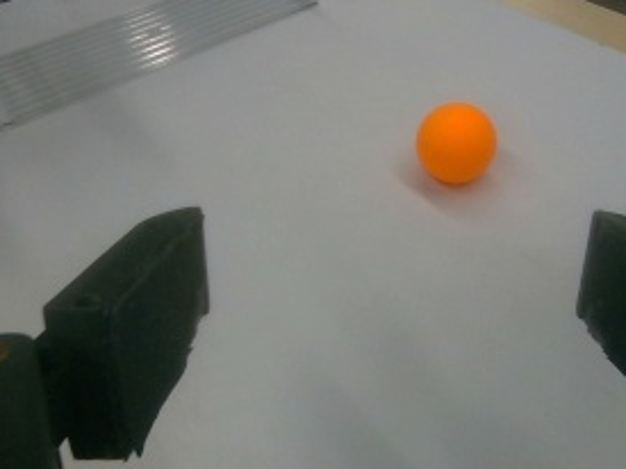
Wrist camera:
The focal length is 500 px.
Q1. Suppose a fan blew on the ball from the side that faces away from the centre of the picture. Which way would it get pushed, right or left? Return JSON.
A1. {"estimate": "left"}

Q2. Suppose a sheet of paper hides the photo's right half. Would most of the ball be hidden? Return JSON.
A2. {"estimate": "yes"}

